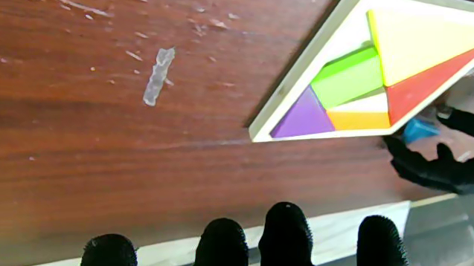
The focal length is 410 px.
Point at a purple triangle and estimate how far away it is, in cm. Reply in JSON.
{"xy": [306, 119], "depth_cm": 34.0}
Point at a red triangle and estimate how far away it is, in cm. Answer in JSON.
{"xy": [408, 92], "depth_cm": 35.6}
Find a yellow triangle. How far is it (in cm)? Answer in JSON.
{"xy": [419, 40], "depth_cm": 28.4}
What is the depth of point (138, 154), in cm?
32.2
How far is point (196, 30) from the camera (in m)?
0.219
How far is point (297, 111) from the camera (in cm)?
32.2
